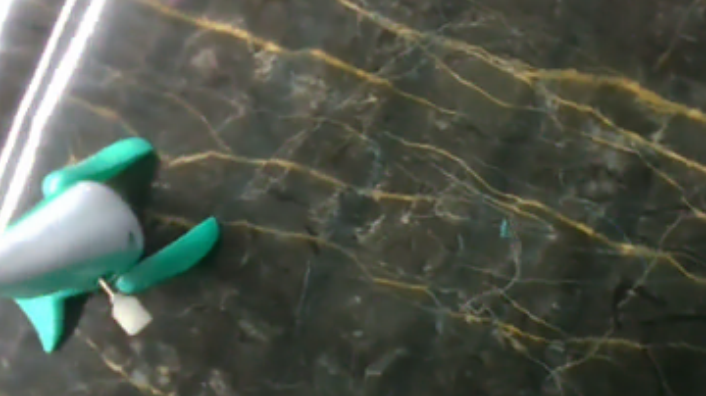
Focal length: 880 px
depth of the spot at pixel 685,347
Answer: 11.7 in.
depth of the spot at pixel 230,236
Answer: 13.5 in.
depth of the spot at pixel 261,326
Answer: 13.4 in.
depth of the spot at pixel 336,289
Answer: 13.1 in.
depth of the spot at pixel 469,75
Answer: 12.4 in.
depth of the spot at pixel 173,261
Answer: 13.1 in.
